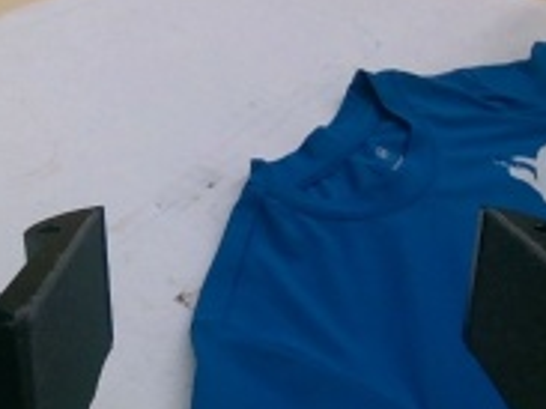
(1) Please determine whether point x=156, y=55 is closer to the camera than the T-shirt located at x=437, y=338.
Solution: No
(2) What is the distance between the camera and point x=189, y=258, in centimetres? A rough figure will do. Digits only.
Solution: 27
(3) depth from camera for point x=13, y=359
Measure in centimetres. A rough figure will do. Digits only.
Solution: 6
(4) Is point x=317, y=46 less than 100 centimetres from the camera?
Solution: Yes
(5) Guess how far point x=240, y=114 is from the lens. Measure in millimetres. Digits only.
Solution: 365
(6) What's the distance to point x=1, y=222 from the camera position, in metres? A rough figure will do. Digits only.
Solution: 0.27
